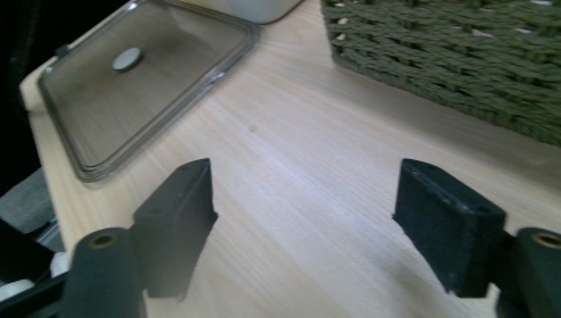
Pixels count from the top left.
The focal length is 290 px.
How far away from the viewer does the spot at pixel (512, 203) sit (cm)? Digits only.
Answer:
12.5
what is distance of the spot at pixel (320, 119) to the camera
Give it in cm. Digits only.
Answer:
18.8
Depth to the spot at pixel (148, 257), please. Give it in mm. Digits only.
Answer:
67
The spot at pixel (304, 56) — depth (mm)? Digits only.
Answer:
231
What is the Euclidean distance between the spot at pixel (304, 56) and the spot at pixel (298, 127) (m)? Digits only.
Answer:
0.074
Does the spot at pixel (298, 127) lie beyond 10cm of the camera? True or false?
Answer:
true
